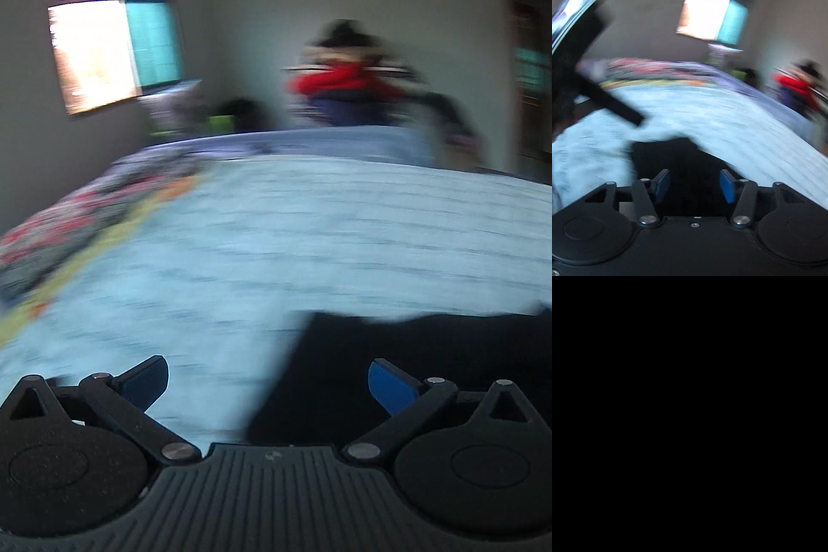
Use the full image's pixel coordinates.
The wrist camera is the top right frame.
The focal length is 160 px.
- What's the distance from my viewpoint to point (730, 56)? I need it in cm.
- Roughly 220.4 centimetres.
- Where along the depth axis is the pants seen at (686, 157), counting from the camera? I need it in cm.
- 28.7 centimetres, roughly.
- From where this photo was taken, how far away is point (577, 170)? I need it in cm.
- I'd estimate 20.7 centimetres.
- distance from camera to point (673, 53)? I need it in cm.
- It's about 205.9 centimetres away.
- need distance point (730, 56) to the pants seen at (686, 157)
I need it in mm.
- About 2406 millimetres apart.
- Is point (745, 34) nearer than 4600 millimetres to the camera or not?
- Yes
